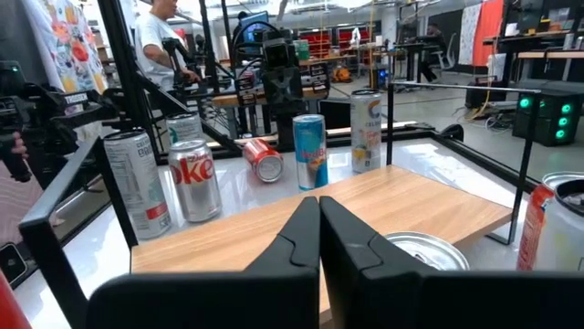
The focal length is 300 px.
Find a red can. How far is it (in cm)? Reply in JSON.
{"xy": [265, 159], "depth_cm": 56.5}
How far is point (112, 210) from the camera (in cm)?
53.9
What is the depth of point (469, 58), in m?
4.376
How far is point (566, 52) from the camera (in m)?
2.953
